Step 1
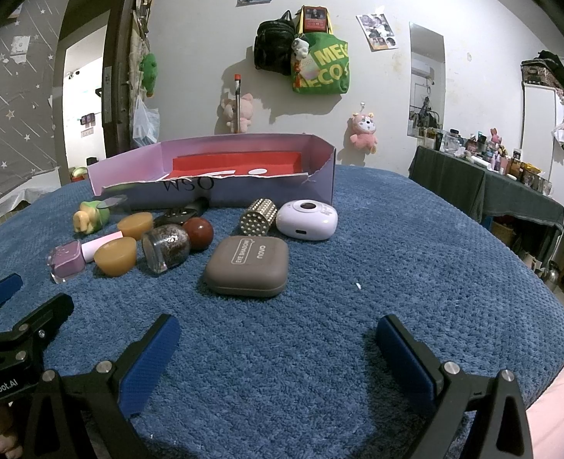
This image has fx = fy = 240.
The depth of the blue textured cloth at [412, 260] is 6.6 inches.
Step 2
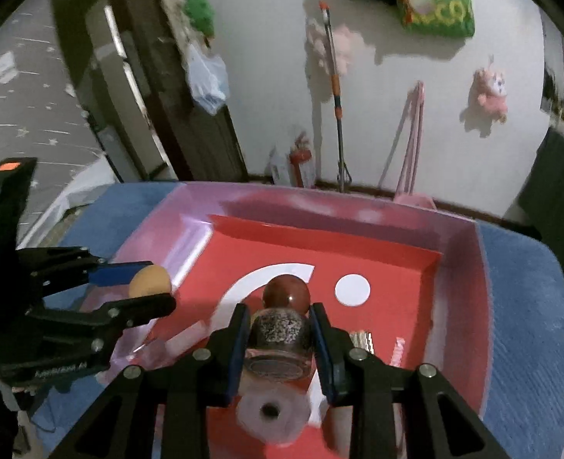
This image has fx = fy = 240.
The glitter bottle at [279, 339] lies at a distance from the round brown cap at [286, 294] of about 1.0 inches.
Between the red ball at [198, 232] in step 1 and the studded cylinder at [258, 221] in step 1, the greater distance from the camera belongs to the studded cylinder.
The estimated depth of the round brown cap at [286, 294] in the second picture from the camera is 4.4 inches.
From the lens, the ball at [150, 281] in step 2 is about 6.2 inches away.
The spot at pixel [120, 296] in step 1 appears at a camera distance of 4.9 inches.
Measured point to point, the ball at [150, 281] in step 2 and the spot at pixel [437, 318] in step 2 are 9.4 inches apart.
